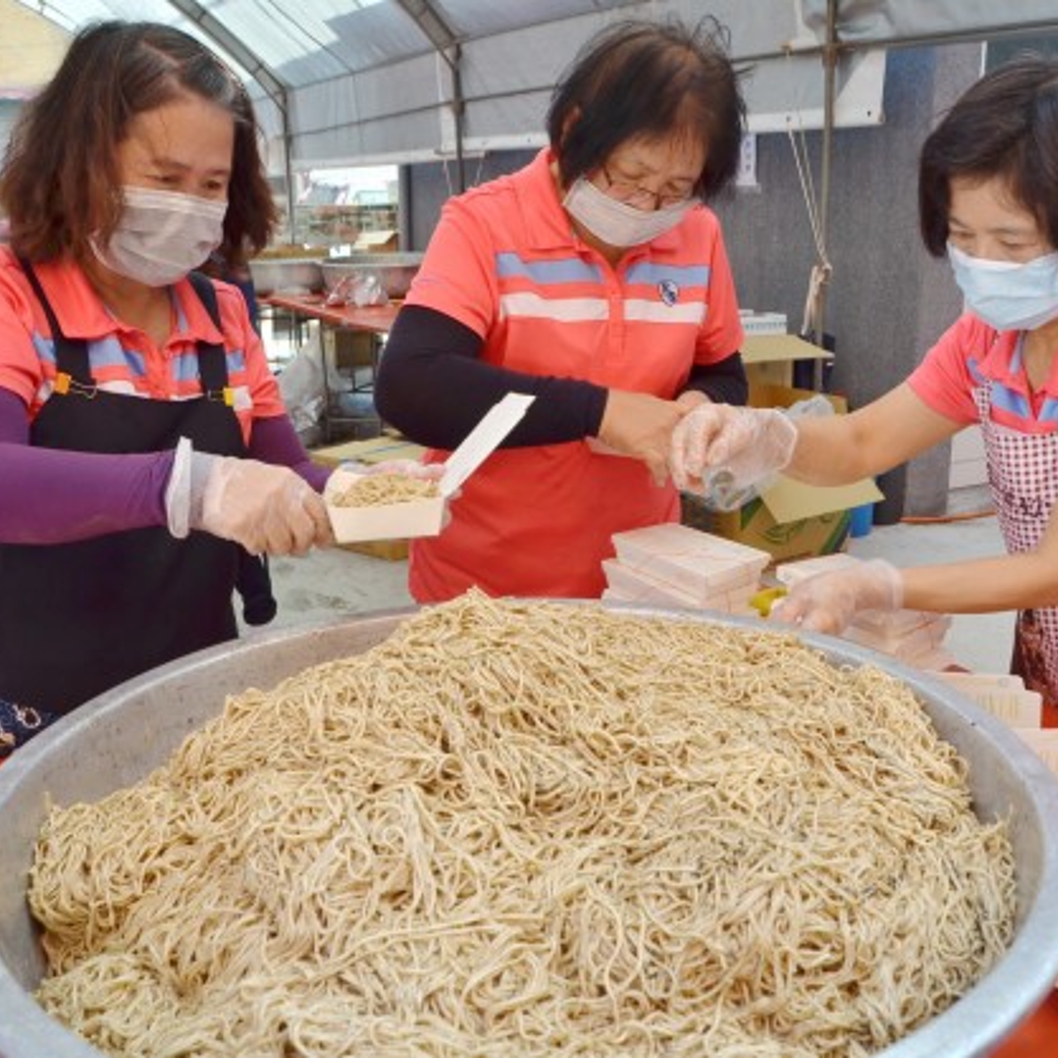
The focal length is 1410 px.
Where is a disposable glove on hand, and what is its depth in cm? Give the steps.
Location: (254, 506)
Edge pixels: (173, 475), (331, 534)
Size in the image = sqrt((331 - 173)^2 + (534 - 475)^2) = 169 px
Actual size ≈ 17.3 cm
Distance from the camera = focal length * actual size / size in the image = 1410 * 17.3 / 169 = 144.3 cm
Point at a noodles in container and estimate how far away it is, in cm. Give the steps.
Location: (409, 493)
Edge pixels: (336, 534), (534, 399)
Size in the image = sqrt((534 - 336)^2 + (534 - 399)^2) = 240 px
Actual size ≈ 26.5 cm
Distance from the camera = focal length * actual size / size in the image = 1410 * 26.5 / 240 = 155.7 cm
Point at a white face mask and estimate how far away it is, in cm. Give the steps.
Location: (620, 216)
Edge pixels: (561, 204), (676, 227)
Size in the image = sqrt((676 - 561)^2 + (227 - 204)^2) = 117 px
Actual size ≈ 15.2 cm
Distance from the camera = focal length * actual size / size in the image = 1410 * 15.2 / 117 = 183.2 cm
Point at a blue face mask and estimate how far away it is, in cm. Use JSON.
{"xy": [1013, 290], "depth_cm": 164.4}
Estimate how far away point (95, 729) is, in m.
1.32
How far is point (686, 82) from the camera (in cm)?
171.4
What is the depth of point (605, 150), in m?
1.75
